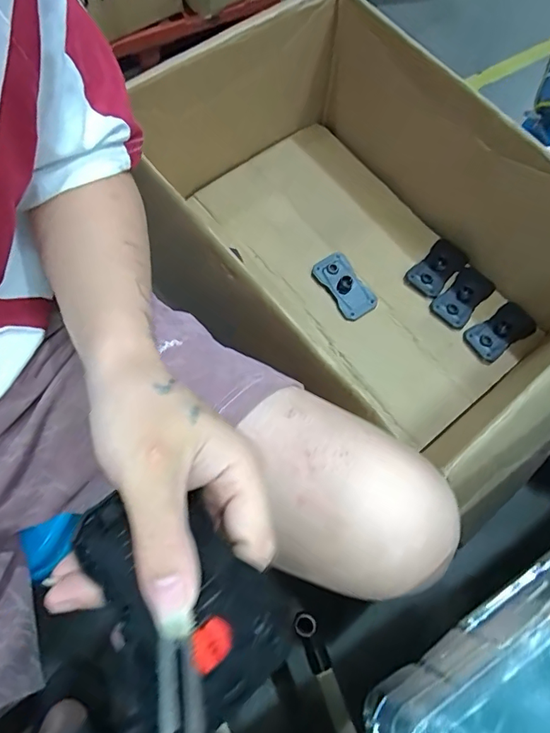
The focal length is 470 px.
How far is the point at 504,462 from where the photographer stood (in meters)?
0.492

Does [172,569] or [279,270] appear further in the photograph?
[279,270]

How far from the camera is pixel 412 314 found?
742mm

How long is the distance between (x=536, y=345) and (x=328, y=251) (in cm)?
35.5

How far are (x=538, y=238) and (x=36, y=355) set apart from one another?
0.652m

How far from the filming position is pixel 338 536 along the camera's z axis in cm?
27.0

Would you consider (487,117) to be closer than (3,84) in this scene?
No

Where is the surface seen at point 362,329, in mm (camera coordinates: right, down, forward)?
(136, -57, 725)

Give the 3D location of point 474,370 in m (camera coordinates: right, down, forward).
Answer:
(0.303, 0.005, 0.711)

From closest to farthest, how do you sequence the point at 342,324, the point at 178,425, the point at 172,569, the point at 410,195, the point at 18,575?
the point at 172,569 < the point at 178,425 < the point at 18,575 < the point at 342,324 < the point at 410,195

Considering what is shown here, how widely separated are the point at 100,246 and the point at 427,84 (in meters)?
0.583

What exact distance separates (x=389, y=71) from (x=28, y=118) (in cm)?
61.5

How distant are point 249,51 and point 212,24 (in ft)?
2.147

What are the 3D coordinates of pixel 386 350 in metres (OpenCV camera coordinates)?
(0.171, -0.024, 0.714)

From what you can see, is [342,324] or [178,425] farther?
[342,324]

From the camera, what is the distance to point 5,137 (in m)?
0.245

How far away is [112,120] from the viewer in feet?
1.019

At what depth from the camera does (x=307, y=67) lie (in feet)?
2.571

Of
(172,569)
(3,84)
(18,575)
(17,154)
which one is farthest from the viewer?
(18,575)

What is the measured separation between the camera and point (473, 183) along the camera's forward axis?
0.700 m

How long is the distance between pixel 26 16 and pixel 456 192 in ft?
2.212

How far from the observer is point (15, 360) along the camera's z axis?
34.1 centimetres

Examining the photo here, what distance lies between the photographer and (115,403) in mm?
206
